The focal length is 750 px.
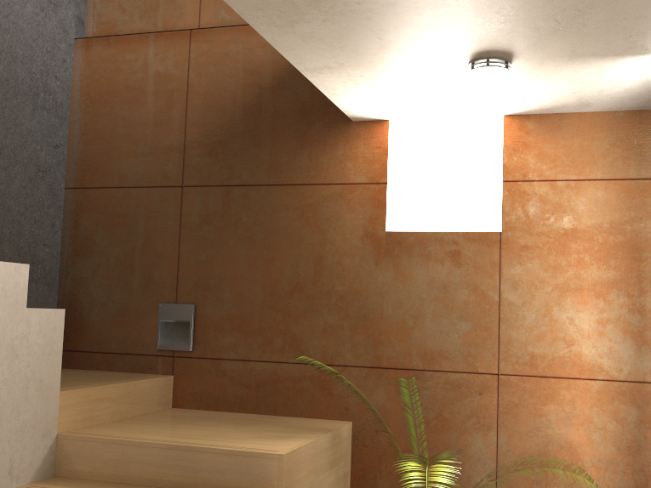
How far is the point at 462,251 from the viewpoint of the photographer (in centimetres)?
384

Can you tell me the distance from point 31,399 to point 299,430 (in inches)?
47.1

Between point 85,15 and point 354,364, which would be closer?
point 354,364

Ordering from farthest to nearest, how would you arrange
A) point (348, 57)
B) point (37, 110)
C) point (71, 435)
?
point (37, 110)
point (71, 435)
point (348, 57)

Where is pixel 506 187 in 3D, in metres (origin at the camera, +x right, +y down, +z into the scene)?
(0.92, -0.29, 3.80)

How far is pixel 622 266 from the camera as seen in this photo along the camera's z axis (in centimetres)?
360

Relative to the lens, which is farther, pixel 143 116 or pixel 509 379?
pixel 143 116

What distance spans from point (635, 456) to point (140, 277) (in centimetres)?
279

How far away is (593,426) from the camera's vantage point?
357cm

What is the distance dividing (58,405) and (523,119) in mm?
2594

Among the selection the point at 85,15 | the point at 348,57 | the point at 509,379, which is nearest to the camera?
the point at 348,57

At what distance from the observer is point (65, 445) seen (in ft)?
10.8

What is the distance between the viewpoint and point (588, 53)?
2.91 m

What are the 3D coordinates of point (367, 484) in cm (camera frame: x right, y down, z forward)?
(22, 124, 388)

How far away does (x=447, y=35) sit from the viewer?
109 inches

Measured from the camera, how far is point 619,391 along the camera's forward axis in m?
3.55

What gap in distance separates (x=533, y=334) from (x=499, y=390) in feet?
1.07

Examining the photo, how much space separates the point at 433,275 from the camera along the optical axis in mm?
3873

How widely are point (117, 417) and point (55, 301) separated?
1113 mm

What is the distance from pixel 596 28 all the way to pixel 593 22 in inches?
2.4

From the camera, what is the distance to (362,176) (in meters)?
4.04

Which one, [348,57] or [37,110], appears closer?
[348,57]

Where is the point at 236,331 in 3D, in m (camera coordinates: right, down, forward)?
(-0.49, 0.49, 4.17)
